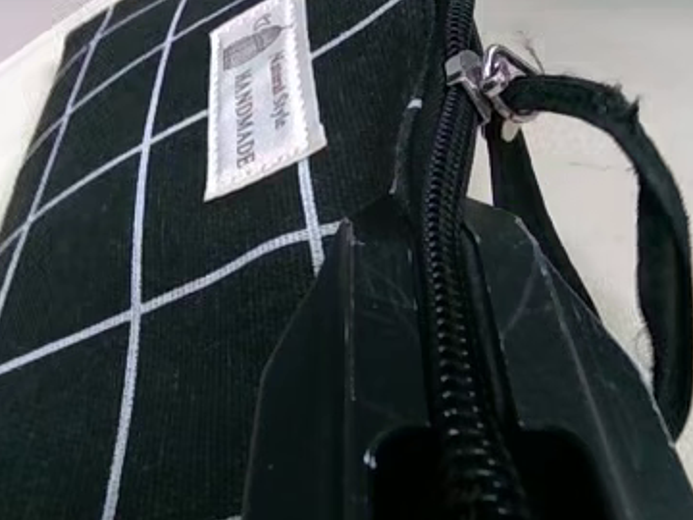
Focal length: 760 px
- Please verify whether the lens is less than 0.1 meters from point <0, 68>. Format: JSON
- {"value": false}
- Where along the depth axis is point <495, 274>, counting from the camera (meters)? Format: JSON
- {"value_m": 0.07}
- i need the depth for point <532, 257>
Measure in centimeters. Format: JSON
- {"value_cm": 8}
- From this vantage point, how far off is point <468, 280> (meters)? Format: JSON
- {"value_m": 0.07}
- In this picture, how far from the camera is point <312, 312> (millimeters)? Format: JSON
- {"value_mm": 74}
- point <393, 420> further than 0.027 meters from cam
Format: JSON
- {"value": true}
